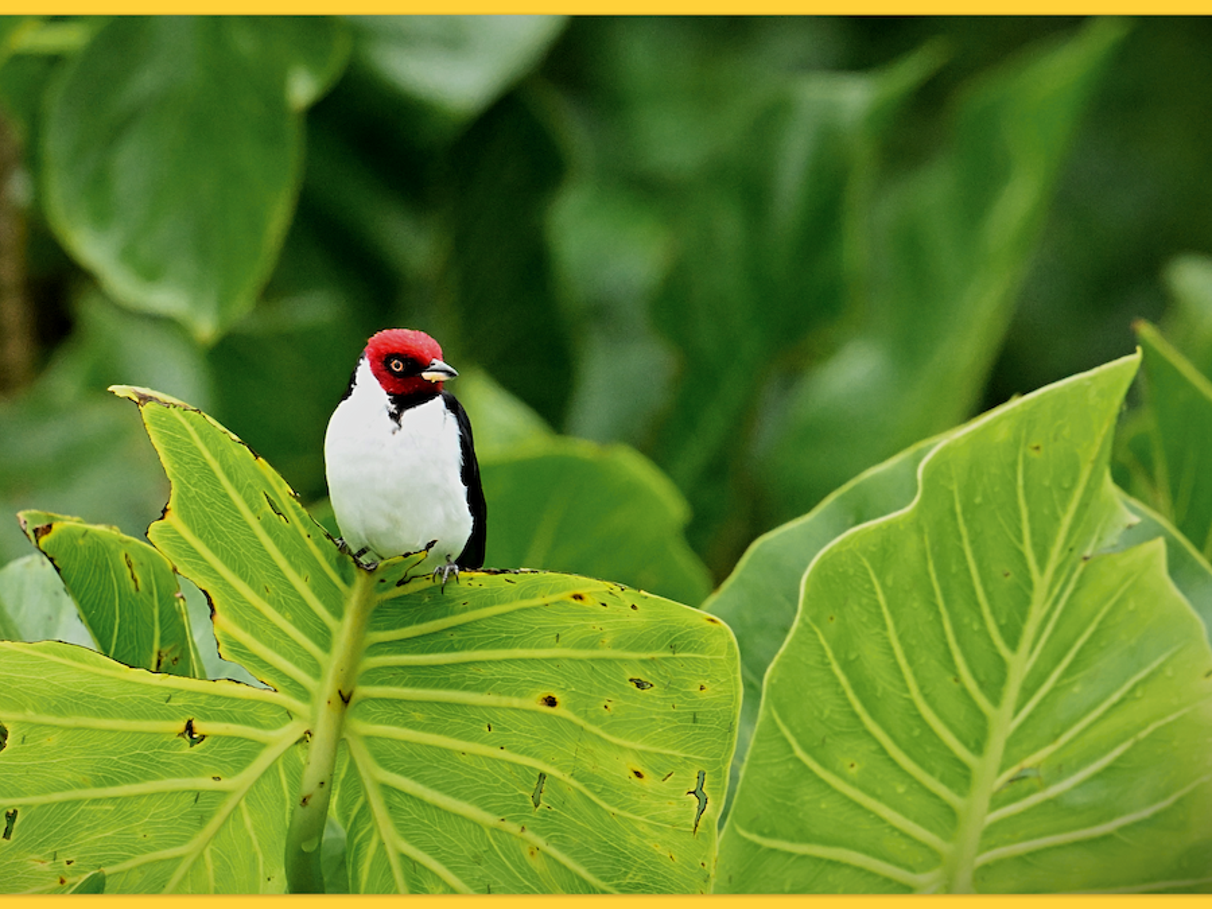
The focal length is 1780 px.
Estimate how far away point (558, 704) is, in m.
0.791
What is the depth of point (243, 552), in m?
0.767
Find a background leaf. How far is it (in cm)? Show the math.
Pixel: (993, 688)
Endpoints: (857, 886), (1133, 358)
Size in the image = √((1133 - 857)² + (886 - 358)²) = 596 px
Physical size ≈ 28.6 cm
Depth = focal length × physical size / size in the image = 1780 × 28.6 / 596 = 85.4 cm
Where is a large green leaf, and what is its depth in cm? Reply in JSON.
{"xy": [335, 699], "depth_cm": 79.6}
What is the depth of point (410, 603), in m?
0.783
